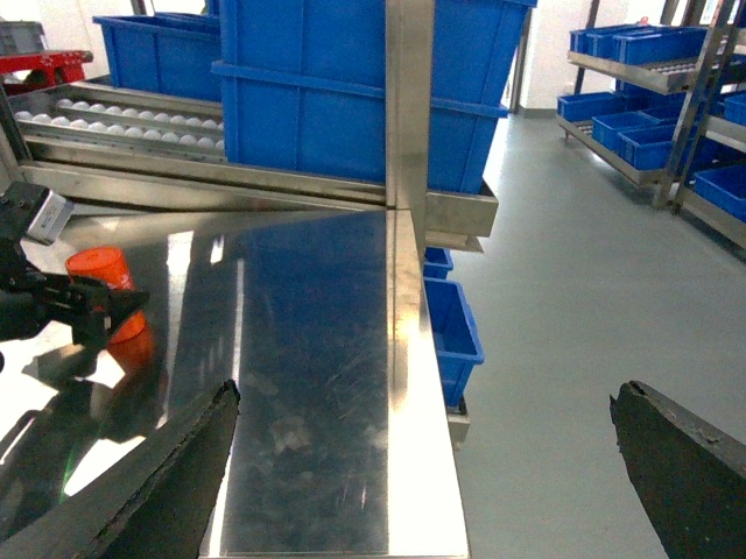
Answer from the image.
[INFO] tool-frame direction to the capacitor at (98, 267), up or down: down
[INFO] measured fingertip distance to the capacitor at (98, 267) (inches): 16.2
